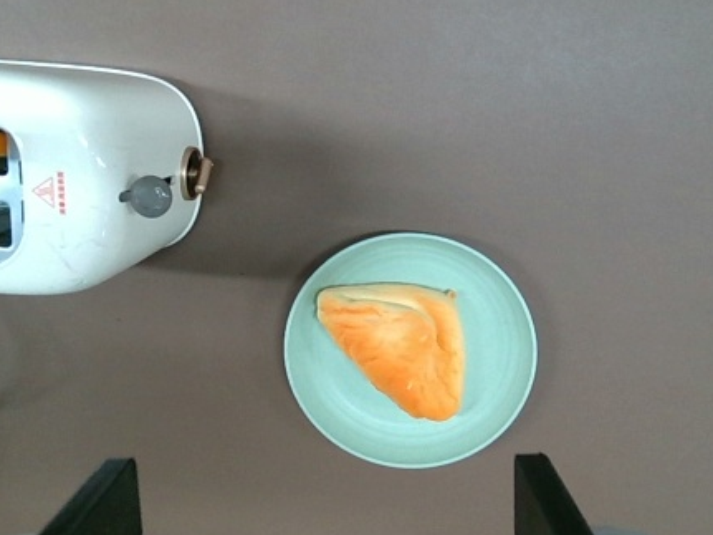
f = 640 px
Input: Before the grasp: does the button fit within a 1 centimetre grip aperture?
(A) No
(B) Yes
Output: A
Input: How far is the button from me, looking through this camera?
(A) 36 centimetres
(B) 51 centimetres
(C) 18 centimetres
(D) 26 centimetres
Output: A
